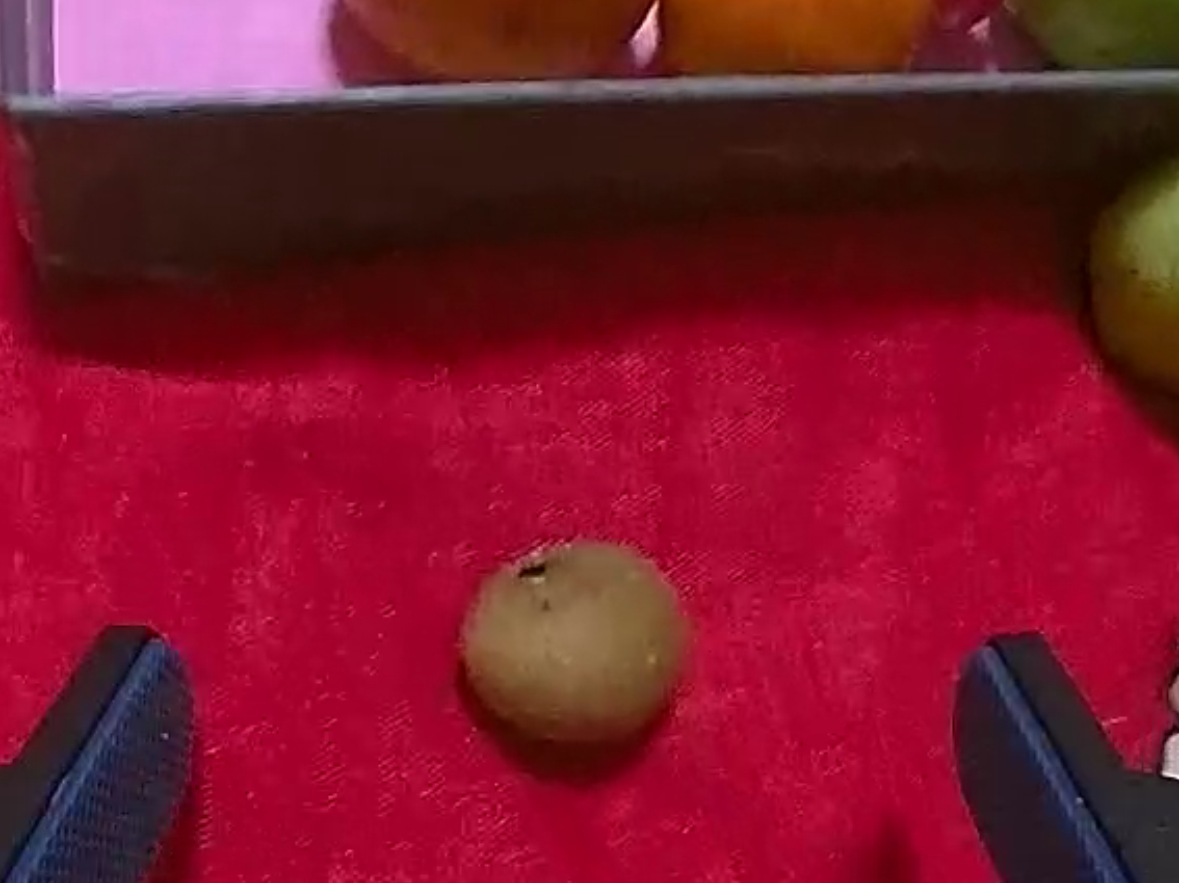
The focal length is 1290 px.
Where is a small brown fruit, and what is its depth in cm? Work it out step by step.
Position in the image: (572, 640)
Endpoints: (458, 651), (689, 651)
Apparent span = 689 - 458 = 231 px
Real span ≈ 2.5 cm
Distance = focal length × real span / apparent span = 1290 × 2.5 / 231 = 14.0 cm
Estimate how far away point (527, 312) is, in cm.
15.7
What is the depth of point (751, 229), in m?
0.170
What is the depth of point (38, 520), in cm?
12.9
